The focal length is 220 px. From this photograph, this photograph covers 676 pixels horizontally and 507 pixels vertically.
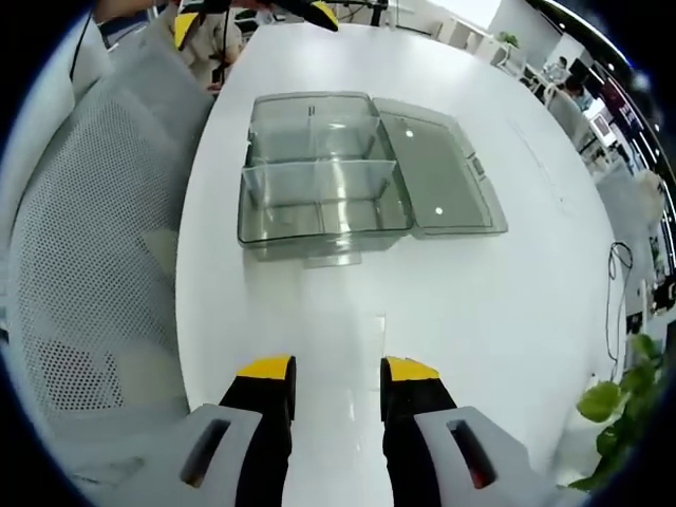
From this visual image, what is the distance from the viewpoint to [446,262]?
0.618ft

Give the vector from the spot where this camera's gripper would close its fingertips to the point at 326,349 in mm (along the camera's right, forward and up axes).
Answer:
(-13, 32, -6)

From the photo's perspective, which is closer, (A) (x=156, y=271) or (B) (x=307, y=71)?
(A) (x=156, y=271)

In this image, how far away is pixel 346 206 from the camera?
19.2cm

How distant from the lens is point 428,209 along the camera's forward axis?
171 mm

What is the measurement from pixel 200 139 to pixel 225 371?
0.901 feet

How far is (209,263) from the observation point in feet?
0.544

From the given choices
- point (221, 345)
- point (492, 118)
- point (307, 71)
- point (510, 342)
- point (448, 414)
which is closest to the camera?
point (448, 414)

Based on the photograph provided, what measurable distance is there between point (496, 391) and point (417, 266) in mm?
161

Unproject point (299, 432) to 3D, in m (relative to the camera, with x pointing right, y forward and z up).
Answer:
(-0.031, 0.134, -0.135)

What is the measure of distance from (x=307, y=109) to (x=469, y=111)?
0.300 m

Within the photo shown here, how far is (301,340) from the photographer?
157mm

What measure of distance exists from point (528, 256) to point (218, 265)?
338 millimetres

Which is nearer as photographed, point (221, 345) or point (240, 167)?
point (221, 345)

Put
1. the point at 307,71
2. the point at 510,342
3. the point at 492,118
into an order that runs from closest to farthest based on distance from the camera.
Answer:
the point at 510,342 < the point at 307,71 < the point at 492,118

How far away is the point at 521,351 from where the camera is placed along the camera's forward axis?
0.169m

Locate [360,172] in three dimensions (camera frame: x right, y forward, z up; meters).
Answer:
(0.016, 0.158, 0.064)

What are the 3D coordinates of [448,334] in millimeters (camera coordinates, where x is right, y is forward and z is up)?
(94, 169, -65)

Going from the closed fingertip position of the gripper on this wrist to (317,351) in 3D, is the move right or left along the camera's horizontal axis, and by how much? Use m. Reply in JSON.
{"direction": "left", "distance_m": 0.020}

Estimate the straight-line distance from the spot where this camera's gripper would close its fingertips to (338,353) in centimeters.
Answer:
3.3

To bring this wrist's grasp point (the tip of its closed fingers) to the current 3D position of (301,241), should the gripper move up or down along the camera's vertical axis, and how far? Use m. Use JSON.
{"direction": "up", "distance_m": 0.072}

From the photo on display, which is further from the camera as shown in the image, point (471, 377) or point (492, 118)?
point (492, 118)

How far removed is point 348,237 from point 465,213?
12.0 cm

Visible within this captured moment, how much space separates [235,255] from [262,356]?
84 mm

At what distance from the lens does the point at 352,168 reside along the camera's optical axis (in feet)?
0.499

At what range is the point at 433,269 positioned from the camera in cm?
18.5

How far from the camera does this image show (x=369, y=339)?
0.162 meters
